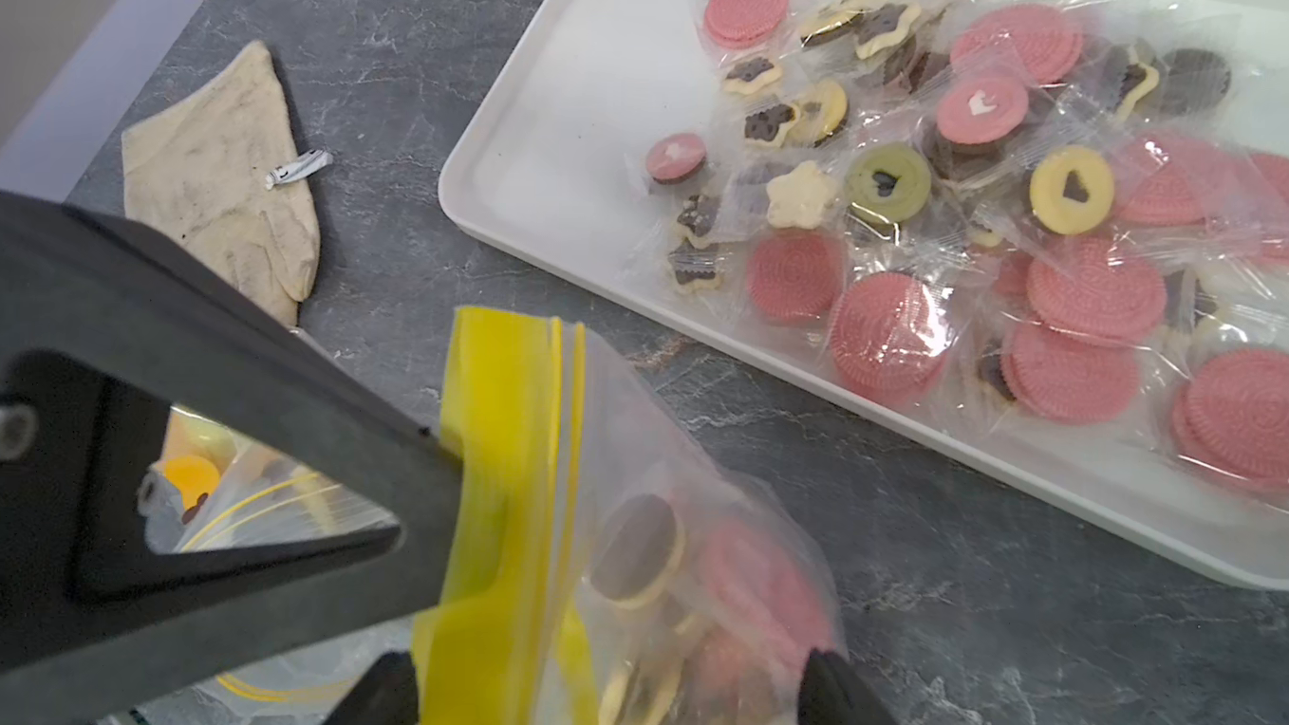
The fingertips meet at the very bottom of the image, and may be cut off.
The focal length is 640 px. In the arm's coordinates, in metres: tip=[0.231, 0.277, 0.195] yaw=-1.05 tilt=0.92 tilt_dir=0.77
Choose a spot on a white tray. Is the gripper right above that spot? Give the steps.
White tray: at (607, 80)
Spot straight below the gripper: (742, 660)
Gap right in the picture ≈ -0.053 m
Gap up in the picture ≈ 0.281 m
Picture right, in the arm's axes = (cos(yaw), sin(yaw)) = (cos(-1.05), sin(-1.05)) = (0.498, -0.867)
Picture up, in the arm's axes = (-sin(yaw), cos(yaw)) = (0.867, 0.498)
Move = gap right · picture right + gap up · picture up = -0.053 · (0.498, -0.867) + 0.281 · (0.867, 0.498) = (0.217, 0.186) m
Target = tip + move = (0.231, 0.277) + (0.217, 0.186) = (0.448, 0.463) m
Length of the move = √(0.217² + 0.186²) = 0.286 m
Lined up (within 0.02 m)? 0.286 ≥ 0.02, so no
